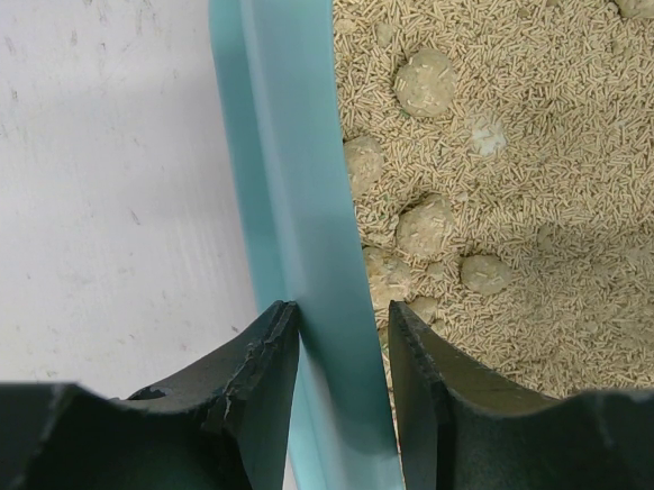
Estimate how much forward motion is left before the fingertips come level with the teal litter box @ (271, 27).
About 0.9in
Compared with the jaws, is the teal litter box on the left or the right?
Left
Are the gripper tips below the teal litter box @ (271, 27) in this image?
Yes
